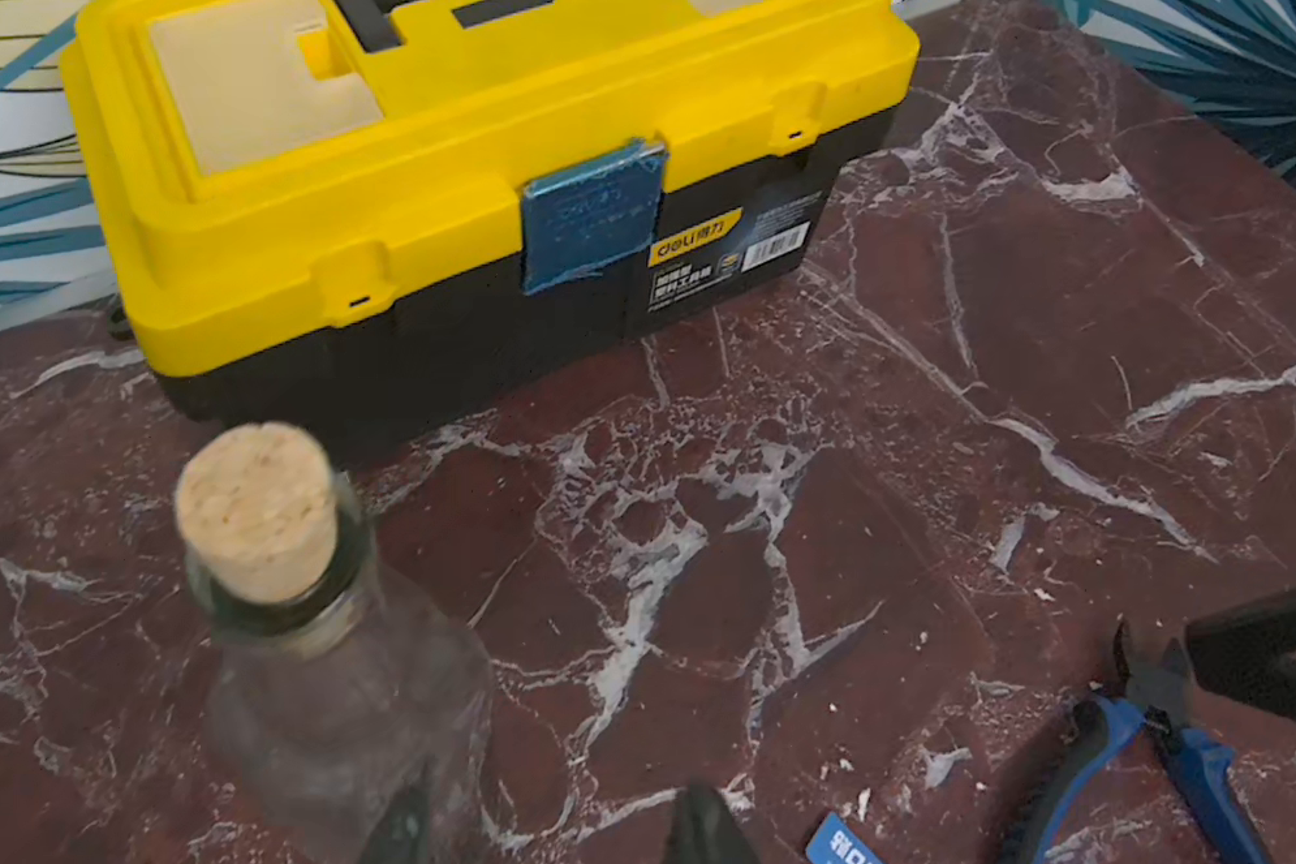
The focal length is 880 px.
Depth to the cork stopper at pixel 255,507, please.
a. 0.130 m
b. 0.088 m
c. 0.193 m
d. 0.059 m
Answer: a.
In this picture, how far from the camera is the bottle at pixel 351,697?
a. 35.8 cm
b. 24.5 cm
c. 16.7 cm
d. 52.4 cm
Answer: c.
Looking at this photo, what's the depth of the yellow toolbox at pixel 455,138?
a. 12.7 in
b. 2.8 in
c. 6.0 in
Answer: a.
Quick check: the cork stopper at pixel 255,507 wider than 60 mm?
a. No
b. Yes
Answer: a.
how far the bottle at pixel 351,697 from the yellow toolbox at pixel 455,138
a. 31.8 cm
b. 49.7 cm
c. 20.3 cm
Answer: c.
